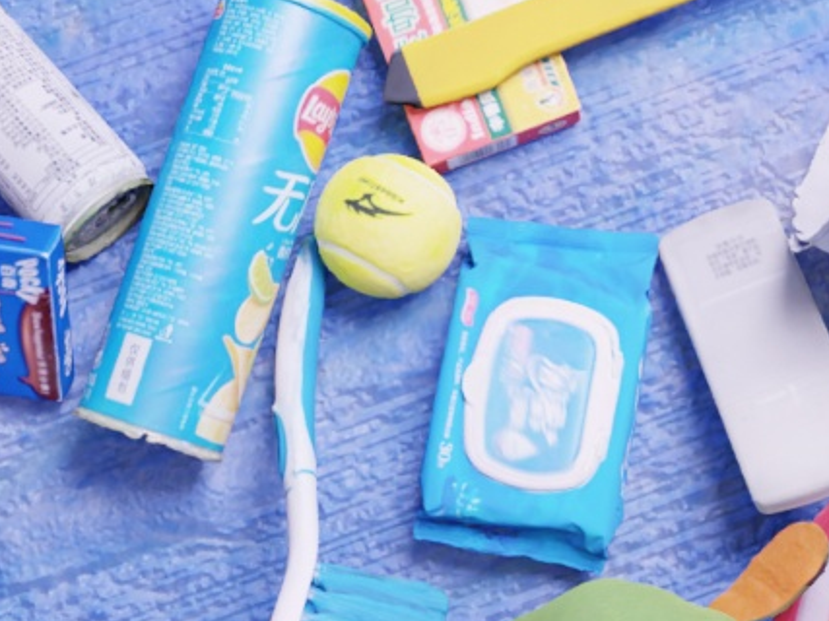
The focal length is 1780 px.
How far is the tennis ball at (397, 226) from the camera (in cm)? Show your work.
Edges: (313, 225), (463, 225)
Physical size ≈ 6.8 cm
Apparent size = 463 - 313 = 150 px
Distance from the camera = focal length · physical size / apparent size = 1780 · 6.8 / 150 = 80.7 cm
